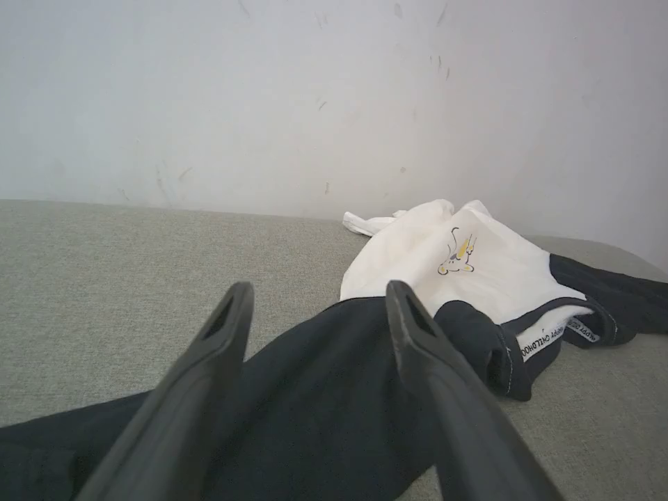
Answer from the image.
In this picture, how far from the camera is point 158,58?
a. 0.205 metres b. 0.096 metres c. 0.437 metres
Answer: c. 0.437 metres
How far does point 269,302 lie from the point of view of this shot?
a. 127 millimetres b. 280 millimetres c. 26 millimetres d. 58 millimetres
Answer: b. 280 millimetres
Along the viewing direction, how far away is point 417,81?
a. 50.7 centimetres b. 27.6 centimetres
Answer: a. 50.7 centimetres
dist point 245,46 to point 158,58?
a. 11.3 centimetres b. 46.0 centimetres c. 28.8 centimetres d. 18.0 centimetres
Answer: a. 11.3 centimetres
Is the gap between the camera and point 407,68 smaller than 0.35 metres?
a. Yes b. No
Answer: b. No
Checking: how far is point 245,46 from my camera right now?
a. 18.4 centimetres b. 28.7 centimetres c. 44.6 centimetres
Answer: c. 44.6 centimetres
